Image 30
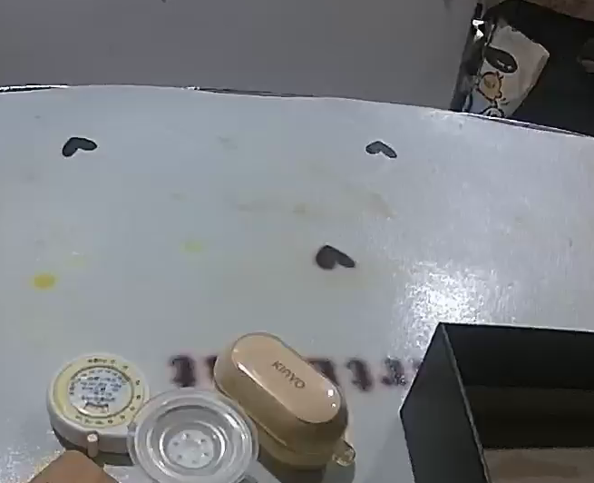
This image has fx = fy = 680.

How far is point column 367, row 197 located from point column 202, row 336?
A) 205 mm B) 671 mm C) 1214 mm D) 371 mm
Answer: A
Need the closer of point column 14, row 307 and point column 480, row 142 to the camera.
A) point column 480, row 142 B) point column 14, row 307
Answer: B
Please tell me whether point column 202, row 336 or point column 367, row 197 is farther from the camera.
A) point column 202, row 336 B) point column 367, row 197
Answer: B
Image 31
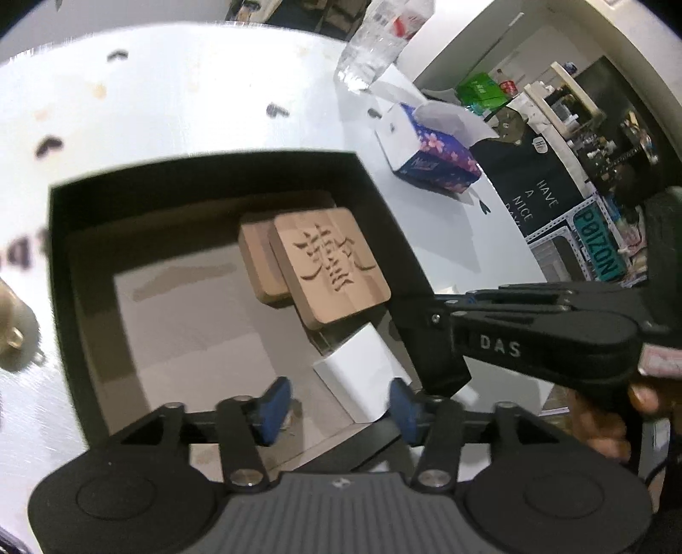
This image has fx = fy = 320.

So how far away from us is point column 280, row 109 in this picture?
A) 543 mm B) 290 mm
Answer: B
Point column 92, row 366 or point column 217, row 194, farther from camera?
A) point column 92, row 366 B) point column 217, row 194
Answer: B
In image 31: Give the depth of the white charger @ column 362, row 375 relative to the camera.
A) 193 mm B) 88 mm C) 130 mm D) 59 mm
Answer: A
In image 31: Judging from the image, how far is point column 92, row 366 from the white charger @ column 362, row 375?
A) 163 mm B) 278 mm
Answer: A
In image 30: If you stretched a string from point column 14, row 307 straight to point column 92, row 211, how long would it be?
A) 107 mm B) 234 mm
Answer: A
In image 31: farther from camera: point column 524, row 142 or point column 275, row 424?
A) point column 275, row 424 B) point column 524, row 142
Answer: B
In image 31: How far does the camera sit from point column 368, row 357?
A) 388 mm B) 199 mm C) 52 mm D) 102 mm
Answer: B
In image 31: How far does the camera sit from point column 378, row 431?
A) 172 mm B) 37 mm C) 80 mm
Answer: A
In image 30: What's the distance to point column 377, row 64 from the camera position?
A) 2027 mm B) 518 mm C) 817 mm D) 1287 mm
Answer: D
